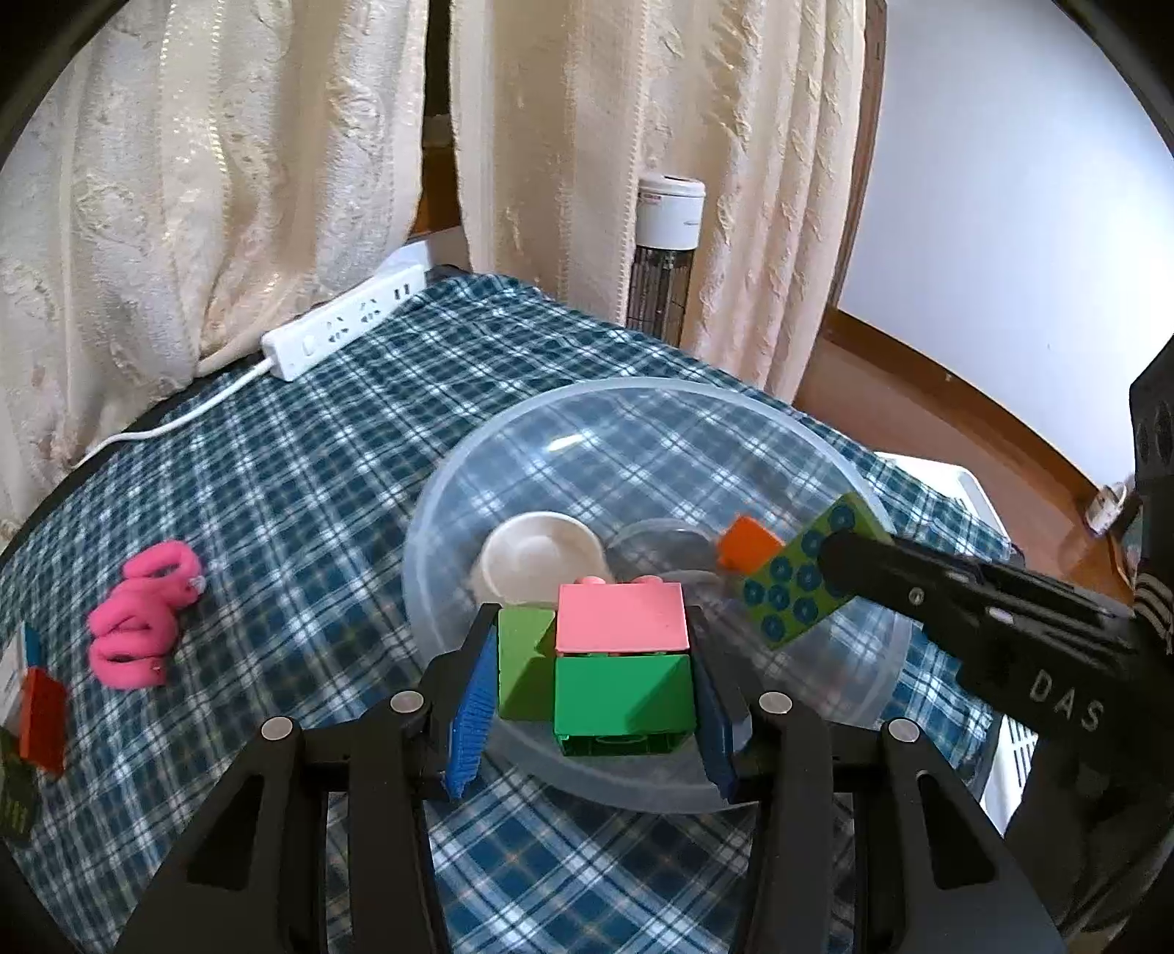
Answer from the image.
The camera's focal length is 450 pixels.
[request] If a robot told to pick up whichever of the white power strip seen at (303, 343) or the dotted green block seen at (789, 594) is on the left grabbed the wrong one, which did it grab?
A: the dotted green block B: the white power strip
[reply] A: the dotted green block
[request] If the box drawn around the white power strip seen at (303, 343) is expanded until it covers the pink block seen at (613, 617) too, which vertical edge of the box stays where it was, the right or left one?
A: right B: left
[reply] B: left
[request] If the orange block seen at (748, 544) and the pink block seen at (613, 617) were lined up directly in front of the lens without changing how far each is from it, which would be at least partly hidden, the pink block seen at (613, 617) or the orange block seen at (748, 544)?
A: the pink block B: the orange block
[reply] B: the orange block
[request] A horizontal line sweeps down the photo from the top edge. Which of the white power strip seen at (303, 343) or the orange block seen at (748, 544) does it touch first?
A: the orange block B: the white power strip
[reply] B: the white power strip
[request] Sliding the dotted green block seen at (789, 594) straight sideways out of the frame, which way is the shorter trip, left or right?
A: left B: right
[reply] B: right
